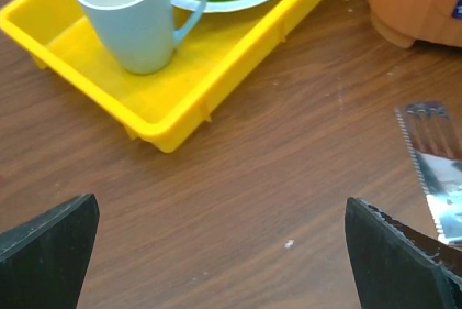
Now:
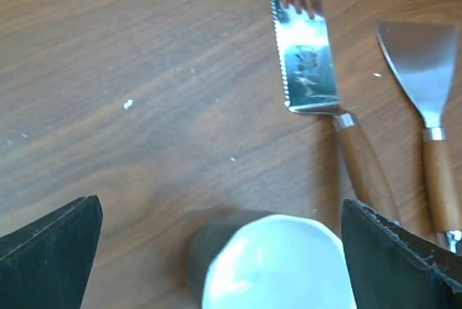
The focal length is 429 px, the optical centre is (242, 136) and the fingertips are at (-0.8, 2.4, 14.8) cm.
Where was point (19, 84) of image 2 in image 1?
[202, 230]
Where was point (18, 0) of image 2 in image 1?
[203, 168]
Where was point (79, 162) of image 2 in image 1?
[250, 296]
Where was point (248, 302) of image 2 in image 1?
out of view
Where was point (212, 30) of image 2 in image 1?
[357, 176]
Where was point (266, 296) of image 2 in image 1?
out of view
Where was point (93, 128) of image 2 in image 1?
[261, 265]
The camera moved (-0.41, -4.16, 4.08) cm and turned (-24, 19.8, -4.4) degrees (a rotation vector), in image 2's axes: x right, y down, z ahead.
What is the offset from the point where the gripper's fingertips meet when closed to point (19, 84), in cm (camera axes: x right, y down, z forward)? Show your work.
Match in image 1: (202, 230)
Lens distortion: small
With the camera's turn undone = (202, 230) rotated by (24, -19.8, 4.4) degrees = (38, 36)
Parallax in y = 36 - 84 = -48 px
Pixels from centre = 36 - 136 = -100 px
Depth = (focal length × move down - pixels from centre × move ahead) / parallax = (429 × (-4.16) - (-100) × 4.08) / (-48) = (-1784.64 - (-408)) / (-48) = -1376.64 / (-48) = 28.7 cm
Right of the camera ≈ -15.1 cm
Down from the camera ≈ -3.5 cm
Offset = (right, down, depth) - fingertips = (-15.1, -3.5, 28.7) - (-0.8, 2.4, 14.8) = (-14.3, -5.9, 13.9) cm
Is that point where the fingertips would close? no
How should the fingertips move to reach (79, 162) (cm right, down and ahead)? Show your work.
Match in image 1: (250, 296)
Lens distortion: small
With the camera's turn undone = (250, 296) rotated by (24, -19.8, 4.4) degrees = (93, 106)
Parallax in y = 106 - 162 = -56 px
Pixels from centre = 106 - 136 = -30 px
Depth = (focal length × move down - pixels from centre × move ahead) / parallax = (429 × (-4.16) - (-30) × 4.08) / (-56) = (-1784.64 - (-122.4)) / (-56) = -1662.24 / (-56) = 29.7 cm
Right of the camera = (x - centre x) × depth / focal length = (79 - 242) × 29.7 / 429 = -11.3 cm
Down from the camera = (y - centre y) × depth / focal length = (162 - 136) × 29.7 / 429 = 1.8 cm
Offset = (right, down, depth) - fingertips = (-11.3, 1.8, 29.7) - (-0.8, 2.4, 14.8) = (-10.5, -0.6, 14.9) cm
Is that point where the fingertips would close? no
